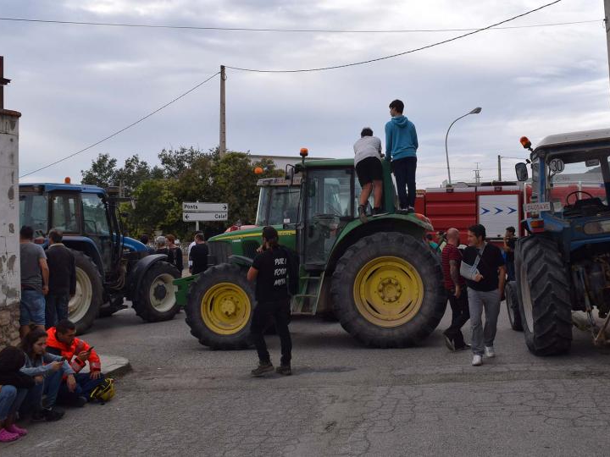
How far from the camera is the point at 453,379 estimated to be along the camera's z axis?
7.93m

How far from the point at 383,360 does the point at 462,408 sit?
2.82m

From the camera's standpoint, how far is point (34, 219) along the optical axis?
13263 millimetres

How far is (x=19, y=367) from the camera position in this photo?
21.8 feet

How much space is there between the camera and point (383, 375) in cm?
837

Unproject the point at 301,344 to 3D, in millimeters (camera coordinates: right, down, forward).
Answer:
(-54, 1724, 11093)

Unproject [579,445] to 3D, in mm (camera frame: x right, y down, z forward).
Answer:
(1960, 1550, 5252)

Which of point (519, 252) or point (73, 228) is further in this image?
point (73, 228)

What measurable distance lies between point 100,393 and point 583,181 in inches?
290

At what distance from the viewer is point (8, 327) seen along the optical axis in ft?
29.6

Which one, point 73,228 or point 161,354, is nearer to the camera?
point 161,354

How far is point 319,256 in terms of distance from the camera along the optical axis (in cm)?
1085

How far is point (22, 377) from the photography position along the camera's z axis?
674cm

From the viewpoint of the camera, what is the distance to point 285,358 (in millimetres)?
8763

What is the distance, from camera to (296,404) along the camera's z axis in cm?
716

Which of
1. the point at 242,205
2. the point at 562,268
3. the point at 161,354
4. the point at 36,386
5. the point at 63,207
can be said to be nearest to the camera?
the point at 36,386

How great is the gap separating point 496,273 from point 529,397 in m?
2.15

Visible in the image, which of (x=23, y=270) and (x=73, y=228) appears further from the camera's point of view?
(x=73, y=228)

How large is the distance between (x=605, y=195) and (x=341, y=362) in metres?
4.38

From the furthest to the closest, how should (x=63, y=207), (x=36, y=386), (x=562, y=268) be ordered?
(x=63, y=207) > (x=562, y=268) > (x=36, y=386)

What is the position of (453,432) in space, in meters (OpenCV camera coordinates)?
(1.16, 1.59, 5.79)

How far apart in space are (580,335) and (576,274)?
1.57m

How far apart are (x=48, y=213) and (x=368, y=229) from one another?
603 cm
